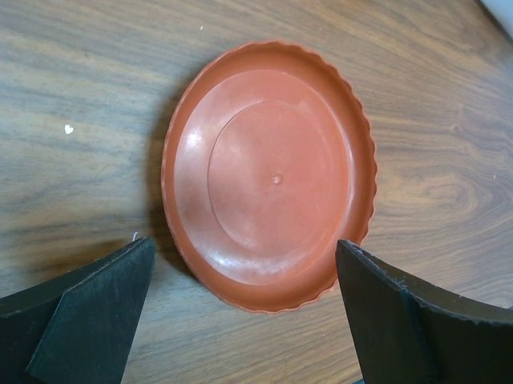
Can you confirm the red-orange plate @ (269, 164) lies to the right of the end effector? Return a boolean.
True
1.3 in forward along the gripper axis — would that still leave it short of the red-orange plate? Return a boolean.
True
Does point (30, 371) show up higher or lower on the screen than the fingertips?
Lower
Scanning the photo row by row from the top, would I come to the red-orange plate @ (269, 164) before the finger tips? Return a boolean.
True
